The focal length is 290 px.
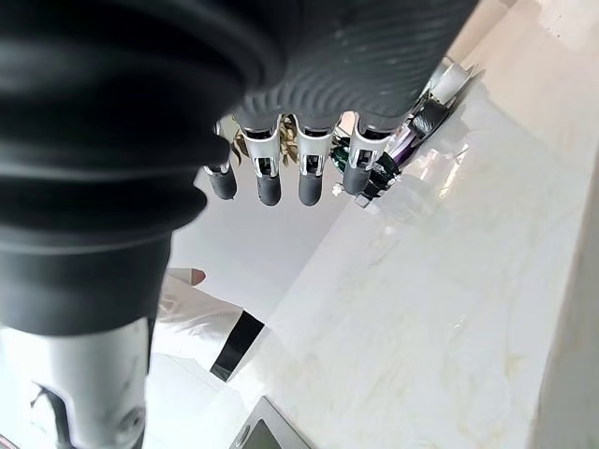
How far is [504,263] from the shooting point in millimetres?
232

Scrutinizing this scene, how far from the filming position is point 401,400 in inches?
9.02

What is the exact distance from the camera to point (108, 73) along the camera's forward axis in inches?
1.63

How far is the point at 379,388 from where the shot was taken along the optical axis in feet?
0.859

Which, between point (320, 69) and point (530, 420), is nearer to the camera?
point (320, 69)

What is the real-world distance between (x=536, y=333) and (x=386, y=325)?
0.515 ft

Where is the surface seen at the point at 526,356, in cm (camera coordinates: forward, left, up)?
(17.1, -13.9, -6.7)

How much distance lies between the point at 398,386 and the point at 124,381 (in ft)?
0.779

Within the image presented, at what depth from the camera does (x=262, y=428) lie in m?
0.431

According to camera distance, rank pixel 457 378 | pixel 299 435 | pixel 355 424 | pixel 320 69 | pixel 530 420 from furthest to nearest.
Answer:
pixel 299 435
pixel 355 424
pixel 457 378
pixel 530 420
pixel 320 69

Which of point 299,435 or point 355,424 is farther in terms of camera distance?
point 299,435

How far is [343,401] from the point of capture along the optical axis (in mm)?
297

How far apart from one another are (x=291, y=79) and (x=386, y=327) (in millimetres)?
302

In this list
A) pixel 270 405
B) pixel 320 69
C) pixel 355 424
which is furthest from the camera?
pixel 270 405

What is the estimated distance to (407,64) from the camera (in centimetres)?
6.3

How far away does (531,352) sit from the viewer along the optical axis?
170mm

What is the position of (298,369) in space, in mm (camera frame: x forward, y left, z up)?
(475, -20, -205)

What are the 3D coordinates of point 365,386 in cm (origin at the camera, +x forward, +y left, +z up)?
(28.3, -7.6, -13.9)

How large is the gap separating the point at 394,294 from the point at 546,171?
18.5cm

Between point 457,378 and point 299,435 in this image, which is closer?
point 457,378

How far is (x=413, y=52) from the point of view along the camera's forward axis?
0.061 m

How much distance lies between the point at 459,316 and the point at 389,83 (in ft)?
0.727

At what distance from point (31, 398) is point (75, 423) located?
11mm
